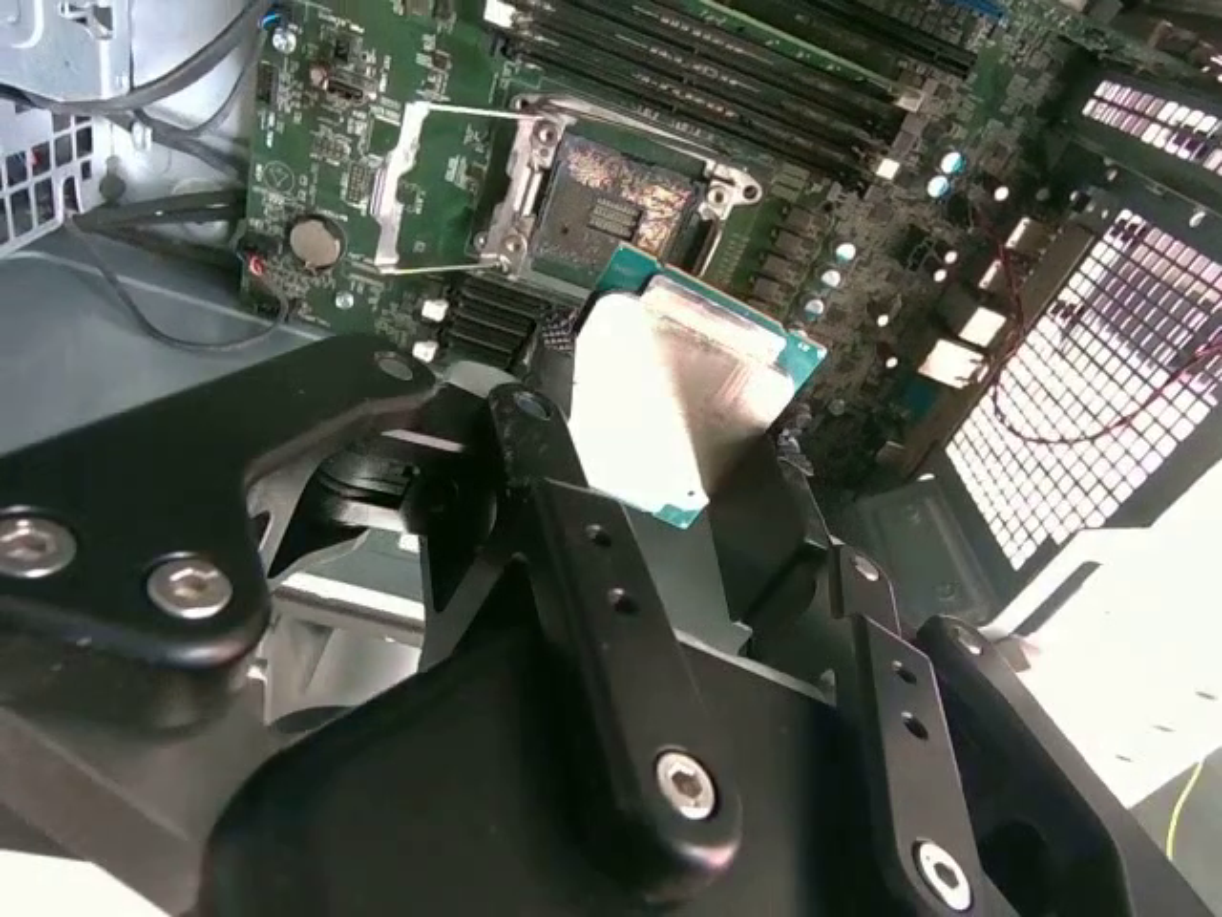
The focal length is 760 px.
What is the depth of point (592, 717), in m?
0.065
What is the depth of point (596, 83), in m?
0.276
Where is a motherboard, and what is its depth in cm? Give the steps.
Location: (829, 161)
Opposite edges: (243, 241), (1041, 241)
Apparent size = 1041 - 243 = 798 px
Physical size ≈ 31.6 cm
Depth = focal length · physical size / apparent size = 760 · 31.6 / 798 = 30.1 cm
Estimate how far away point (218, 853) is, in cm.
5.2
